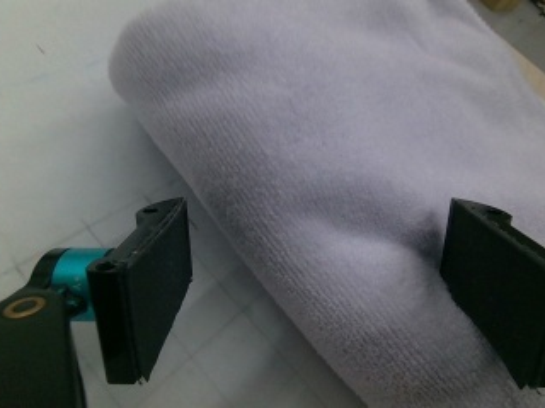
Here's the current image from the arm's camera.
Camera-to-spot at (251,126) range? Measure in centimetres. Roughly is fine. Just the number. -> 8
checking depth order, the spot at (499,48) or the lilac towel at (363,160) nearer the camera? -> lilac towel at (363,160)
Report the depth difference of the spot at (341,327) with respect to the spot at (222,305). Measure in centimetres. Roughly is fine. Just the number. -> -3
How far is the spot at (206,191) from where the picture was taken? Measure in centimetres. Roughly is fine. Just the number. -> 8
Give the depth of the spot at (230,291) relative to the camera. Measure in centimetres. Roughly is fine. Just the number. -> 11
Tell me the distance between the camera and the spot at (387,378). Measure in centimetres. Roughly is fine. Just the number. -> 7
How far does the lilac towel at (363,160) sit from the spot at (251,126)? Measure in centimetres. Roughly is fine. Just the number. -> 3
